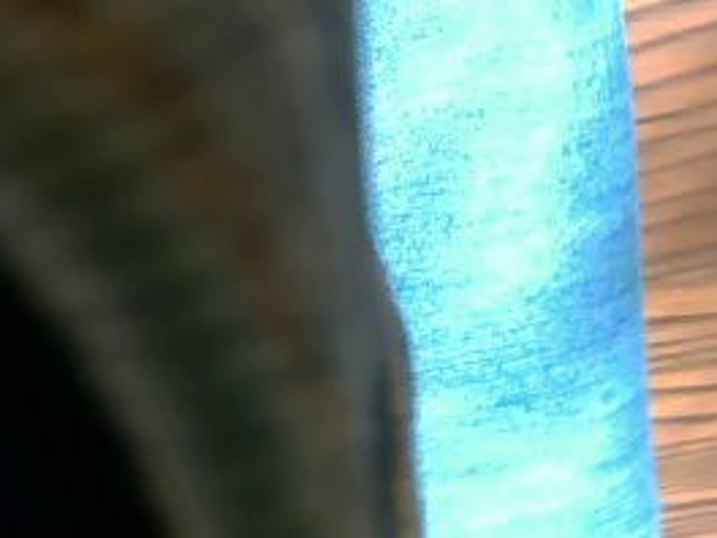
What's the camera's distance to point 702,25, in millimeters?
About 244 mm from the camera.
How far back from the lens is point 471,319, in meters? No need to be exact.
0.22 m from the camera.
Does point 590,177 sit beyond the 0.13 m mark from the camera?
yes
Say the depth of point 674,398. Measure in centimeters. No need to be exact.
27 cm, roughly.
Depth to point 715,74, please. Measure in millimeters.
The camera is 248 mm from point 715,74.
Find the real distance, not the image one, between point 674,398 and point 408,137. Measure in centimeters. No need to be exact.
About 12 cm apart.
